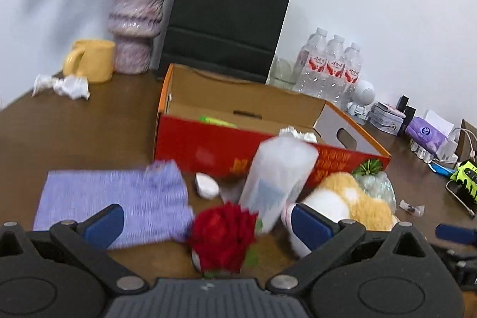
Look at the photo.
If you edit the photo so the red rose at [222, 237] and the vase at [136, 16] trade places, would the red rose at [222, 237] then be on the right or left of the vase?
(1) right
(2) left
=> (2)
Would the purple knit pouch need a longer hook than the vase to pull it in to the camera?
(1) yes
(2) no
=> (2)
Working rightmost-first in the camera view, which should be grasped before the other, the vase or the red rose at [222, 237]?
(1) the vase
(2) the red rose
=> (2)
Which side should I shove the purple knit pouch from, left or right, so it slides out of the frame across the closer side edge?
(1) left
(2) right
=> (2)
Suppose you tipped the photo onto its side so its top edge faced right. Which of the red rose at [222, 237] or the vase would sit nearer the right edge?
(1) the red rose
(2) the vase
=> (2)
